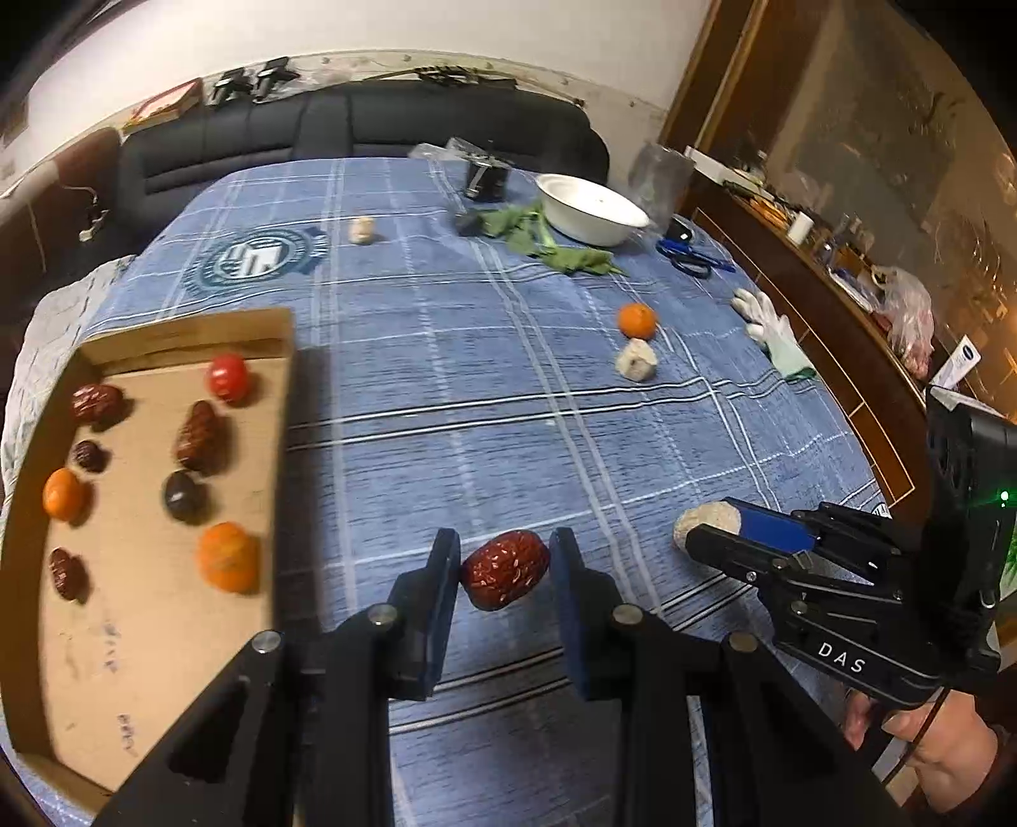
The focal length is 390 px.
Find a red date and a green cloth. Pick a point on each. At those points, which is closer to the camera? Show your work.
Red date: pixel (505, 571), depth ~ 10.6 cm
Green cloth: pixel (547, 239), depth ~ 39.4 cm
Comparison: 10.6 < 39.4
Closer to the camera: red date
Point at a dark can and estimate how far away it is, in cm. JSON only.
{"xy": [487, 179], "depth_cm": 41.3}
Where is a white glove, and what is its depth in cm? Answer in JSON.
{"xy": [773, 334], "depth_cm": 37.2}
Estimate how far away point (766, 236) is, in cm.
66.4
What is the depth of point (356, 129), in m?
0.848
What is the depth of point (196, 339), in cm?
19.5
